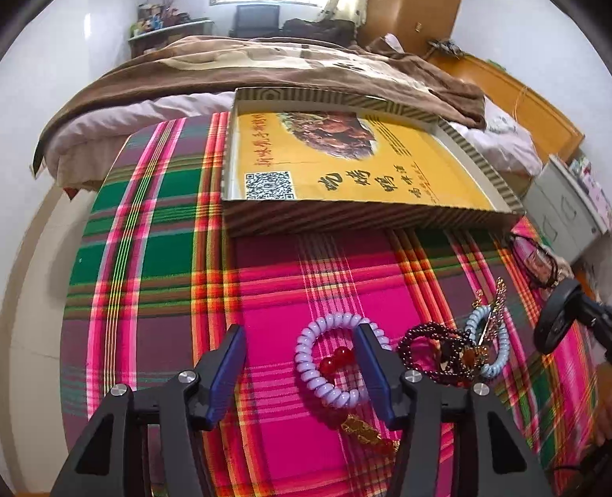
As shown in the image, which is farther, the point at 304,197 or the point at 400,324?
the point at 304,197

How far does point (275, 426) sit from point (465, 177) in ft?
1.16

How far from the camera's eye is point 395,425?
60 millimetres

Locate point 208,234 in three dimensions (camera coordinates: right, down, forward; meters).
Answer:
(-0.068, -0.011, 0.161)

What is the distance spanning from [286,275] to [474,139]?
2.732 feet

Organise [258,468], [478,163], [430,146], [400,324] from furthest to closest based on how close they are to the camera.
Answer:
[430,146] → [478,163] → [400,324] → [258,468]

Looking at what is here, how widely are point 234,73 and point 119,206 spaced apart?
1.888 feet

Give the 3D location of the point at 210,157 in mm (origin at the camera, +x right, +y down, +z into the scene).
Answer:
(-94, -91, 216)

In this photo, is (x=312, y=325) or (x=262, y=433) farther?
(x=312, y=325)

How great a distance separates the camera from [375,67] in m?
0.99

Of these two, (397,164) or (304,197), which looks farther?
(397,164)

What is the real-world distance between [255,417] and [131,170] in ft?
0.81

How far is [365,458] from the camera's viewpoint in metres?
0.09

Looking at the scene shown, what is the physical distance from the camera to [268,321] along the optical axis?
13.2 cm

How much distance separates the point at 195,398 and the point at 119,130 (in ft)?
1.85

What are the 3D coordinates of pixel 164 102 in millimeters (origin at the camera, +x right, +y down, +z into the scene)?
(-299, -321, 392)

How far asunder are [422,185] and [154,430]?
0.30 metres

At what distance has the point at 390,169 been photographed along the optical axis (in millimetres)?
237

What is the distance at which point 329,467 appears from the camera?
3.38 inches

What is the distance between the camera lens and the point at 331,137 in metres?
0.26

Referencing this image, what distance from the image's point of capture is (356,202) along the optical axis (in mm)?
149

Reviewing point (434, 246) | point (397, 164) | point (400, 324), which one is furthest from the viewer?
point (397, 164)

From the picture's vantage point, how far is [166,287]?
13.3cm
